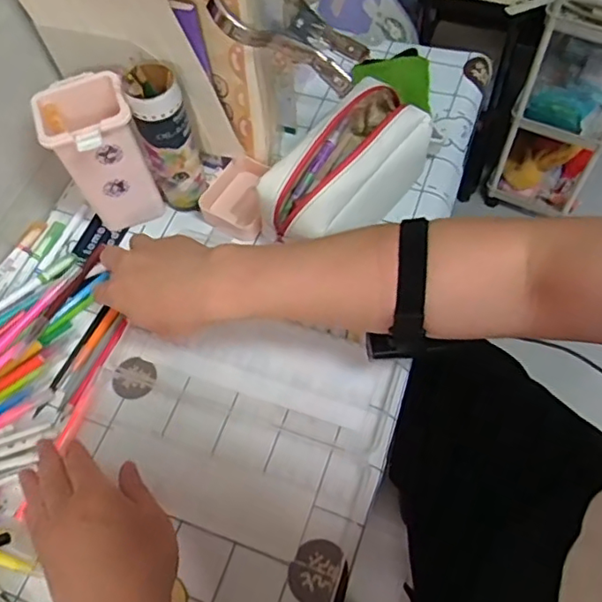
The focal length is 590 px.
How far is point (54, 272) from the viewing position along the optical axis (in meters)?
0.600

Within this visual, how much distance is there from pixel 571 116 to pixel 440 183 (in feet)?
2.589

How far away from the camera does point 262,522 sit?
484 mm

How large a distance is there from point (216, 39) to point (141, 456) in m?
0.372

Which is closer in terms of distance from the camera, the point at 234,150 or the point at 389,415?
the point at 389,415

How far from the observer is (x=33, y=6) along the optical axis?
0.528 metres

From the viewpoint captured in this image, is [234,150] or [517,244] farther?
[234,150]

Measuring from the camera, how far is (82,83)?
1.744 feet

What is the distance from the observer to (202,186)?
0.620 metres

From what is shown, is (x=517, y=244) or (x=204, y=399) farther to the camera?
(x=204, y=399)

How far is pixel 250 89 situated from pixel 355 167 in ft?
0.419

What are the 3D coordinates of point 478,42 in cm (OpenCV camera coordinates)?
(44.7, -64.9, 147.5)

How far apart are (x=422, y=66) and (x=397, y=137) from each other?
0.186 meters

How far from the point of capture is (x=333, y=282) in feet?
1.392

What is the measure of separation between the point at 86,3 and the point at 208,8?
10.6cm

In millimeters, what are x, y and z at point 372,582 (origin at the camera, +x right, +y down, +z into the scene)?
(136, 537, 1120)

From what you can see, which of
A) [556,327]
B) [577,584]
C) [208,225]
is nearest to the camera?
[577,584]

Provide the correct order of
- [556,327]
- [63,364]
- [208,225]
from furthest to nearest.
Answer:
[208,225] > [63,364] > [556,327]

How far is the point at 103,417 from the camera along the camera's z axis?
534 mm

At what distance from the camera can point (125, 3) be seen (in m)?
0.490

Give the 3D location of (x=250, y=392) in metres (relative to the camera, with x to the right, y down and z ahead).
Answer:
(-0.047, 0.084, 0.538)

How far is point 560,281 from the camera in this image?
376mm

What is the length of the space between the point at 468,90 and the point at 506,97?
890 mm
